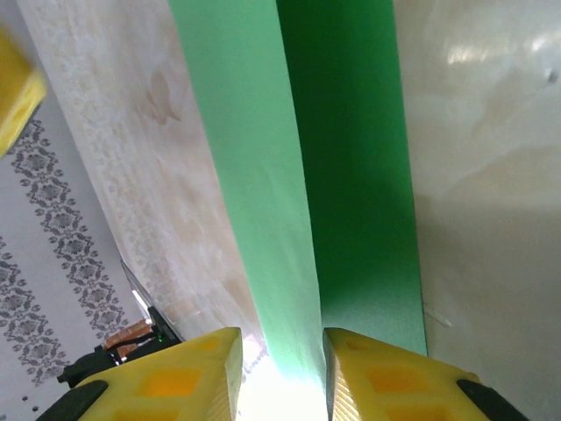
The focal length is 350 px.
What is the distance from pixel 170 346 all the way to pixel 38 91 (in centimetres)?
44.9

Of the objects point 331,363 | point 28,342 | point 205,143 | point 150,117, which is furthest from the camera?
point 28,342

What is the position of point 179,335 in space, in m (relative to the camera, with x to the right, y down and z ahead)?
(-0.136, 0.162, 0.459)

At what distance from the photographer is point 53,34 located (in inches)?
14.95

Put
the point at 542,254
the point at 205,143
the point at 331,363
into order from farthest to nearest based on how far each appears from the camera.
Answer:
the point at 205,143
the point at 331,363
the point at 542,254

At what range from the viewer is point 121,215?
47.9 centimetres

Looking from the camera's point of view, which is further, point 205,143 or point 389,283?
point 205,143

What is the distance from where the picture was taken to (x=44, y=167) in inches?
24.99

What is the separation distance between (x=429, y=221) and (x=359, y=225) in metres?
0.017

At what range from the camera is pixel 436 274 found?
82mm

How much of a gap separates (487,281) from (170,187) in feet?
0.659

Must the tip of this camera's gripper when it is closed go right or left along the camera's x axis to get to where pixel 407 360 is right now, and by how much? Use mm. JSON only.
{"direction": "right", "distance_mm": 26}

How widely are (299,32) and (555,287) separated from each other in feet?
0.240

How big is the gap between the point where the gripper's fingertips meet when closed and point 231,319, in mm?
150

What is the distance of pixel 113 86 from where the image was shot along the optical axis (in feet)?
0.831

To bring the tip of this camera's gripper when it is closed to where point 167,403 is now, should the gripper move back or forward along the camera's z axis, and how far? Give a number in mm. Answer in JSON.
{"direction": "back", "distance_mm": 35}

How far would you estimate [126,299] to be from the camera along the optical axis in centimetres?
77.0

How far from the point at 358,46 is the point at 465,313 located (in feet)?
0.211

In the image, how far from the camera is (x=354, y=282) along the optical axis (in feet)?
0.316

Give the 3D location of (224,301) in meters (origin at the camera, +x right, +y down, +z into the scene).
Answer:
(-0.037, 0.058, 0.230)

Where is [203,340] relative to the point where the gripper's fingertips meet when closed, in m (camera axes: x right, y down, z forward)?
(-0.019, -0.005, -0.011)

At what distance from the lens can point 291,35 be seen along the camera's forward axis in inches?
3.16

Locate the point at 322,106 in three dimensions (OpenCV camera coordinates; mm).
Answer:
(10, -26, 82)

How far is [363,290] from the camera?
9.6 cm

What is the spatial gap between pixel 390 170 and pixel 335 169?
0.014m

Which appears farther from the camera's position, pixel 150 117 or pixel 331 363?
pixel 150 117
